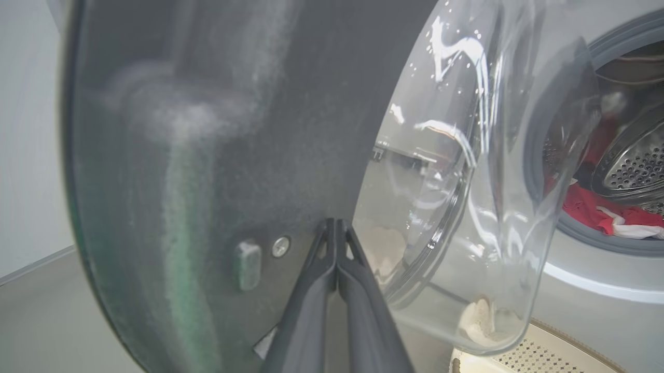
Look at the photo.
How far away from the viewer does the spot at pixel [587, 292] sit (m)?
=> About 0.406 meters from the camera.
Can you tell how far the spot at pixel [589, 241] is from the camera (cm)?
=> Close to 38.6 centimeters.
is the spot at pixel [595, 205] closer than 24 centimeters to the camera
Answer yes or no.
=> No.
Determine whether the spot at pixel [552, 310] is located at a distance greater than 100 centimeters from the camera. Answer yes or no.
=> No.
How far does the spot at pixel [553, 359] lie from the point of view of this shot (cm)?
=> I'd say 44.5 centimeters.
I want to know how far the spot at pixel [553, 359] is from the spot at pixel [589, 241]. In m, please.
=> Around 0.236 meters, point to point.
